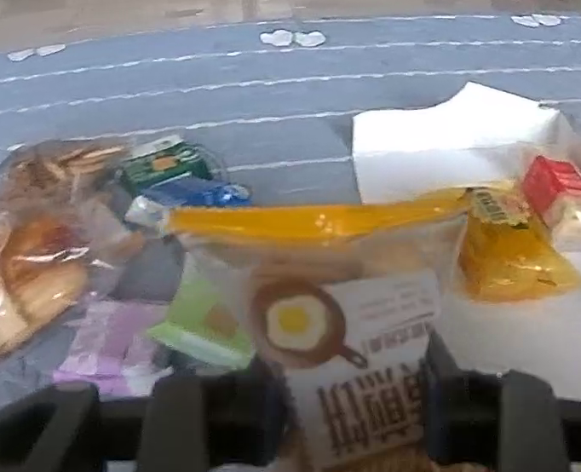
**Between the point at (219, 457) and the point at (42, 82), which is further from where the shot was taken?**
The point at (42, 82).

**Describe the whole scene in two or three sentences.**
A clear bag with a yellow top edge and a fried egg picture on its label is at the front, between two dark gripper fingers. Behind it are several packaged items, including green, blue, purple and yellow ones, and clear bags of what looks like baked food on the left. A white box or tray on the right has a yellow packet and a red and white item in or near it.

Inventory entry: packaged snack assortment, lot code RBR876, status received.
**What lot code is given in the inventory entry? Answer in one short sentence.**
The lot code is RBR876.

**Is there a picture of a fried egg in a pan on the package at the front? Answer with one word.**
Yes

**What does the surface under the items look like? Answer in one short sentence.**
It is a blue-grey surface with thin white lines running across it.

